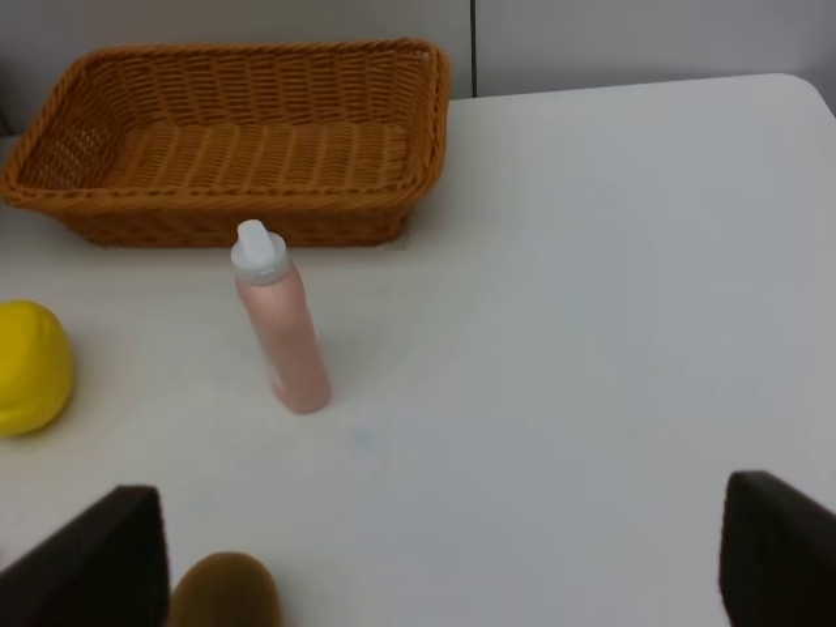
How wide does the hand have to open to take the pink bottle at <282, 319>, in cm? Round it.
3
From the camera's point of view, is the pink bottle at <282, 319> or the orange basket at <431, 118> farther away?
orange basket
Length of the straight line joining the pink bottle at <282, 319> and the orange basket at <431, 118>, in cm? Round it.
22
